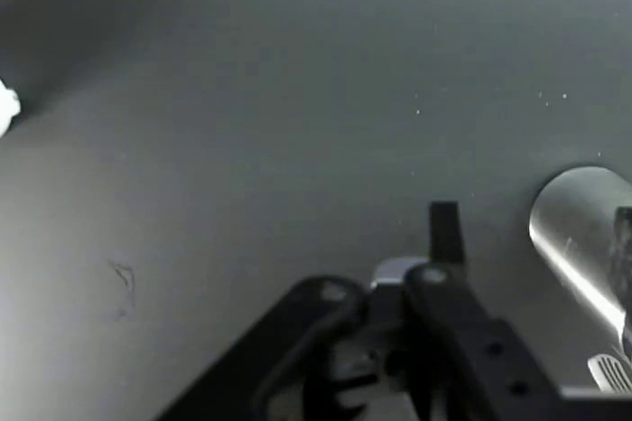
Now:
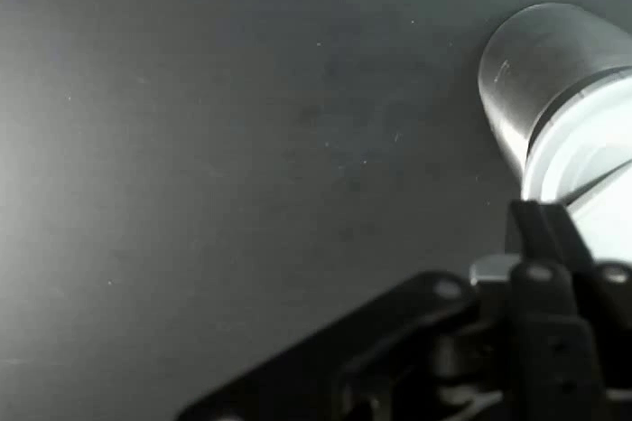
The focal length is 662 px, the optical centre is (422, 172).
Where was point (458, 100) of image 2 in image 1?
[513, 247]
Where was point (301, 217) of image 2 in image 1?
hidden
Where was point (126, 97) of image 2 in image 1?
[244, 284]
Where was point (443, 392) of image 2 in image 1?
on the gripper
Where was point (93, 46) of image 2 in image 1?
[215, 248]
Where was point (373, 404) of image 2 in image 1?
on the gripper
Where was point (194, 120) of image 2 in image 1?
hidden
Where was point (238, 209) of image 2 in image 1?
hidden
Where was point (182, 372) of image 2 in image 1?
out of view
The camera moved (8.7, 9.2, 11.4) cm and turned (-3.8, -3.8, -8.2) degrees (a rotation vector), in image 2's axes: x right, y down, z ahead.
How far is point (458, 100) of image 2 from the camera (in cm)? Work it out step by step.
Same point in image 1: (513, 247)
Lens distortion: small
With the camera's turn undone = (513, 247) rotated by (3.8, 3.8, 8.2) degrees = (549, 219)
Disparity in y = 219 - 100 = 119 px
Pixels from centre = 219 - 172 = 47 px
Depth = (focal length · move down - pixels from centre · move ahead) / disparity = (662 · 9.2 - 47 · 11.4) / 119 = (6090.4 - 535.8) / 119 = 5554.6 / 119 = 46.7 cm
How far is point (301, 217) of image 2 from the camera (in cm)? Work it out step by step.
Same point in image 1: hidden, so can't triangulate
Depth by eye ≈ 50.1 cm
